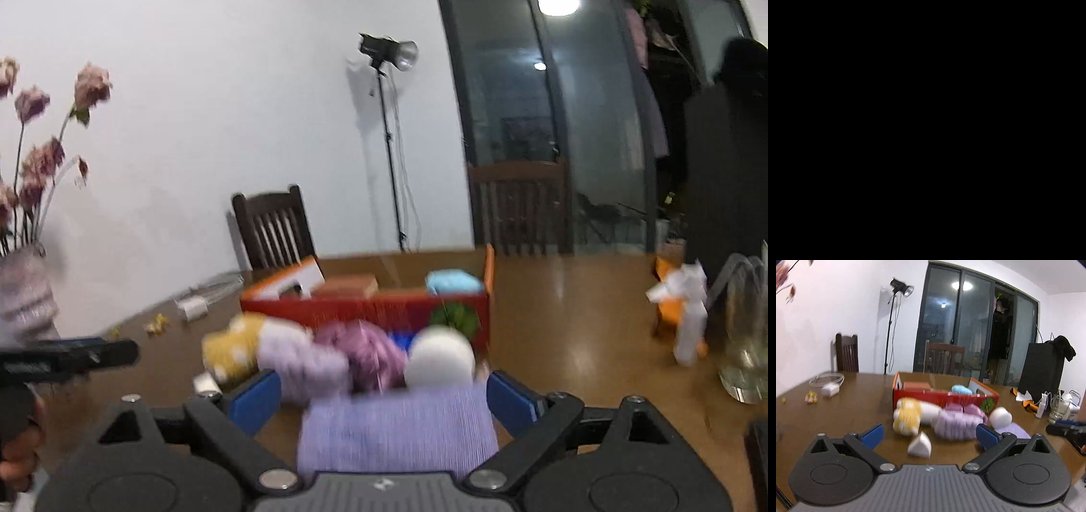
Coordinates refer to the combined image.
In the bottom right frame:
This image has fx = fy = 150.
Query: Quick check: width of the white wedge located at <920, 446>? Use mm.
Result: 39 mm.
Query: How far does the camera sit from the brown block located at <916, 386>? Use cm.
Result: 54.0 cm.
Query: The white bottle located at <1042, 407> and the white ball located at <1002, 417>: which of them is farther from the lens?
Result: The white bottle.
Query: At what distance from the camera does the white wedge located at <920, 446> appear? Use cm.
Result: 24.2 cm.
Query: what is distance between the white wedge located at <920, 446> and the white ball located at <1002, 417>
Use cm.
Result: 22.7 cm.
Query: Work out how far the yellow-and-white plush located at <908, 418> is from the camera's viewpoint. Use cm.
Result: 28.6 cm.
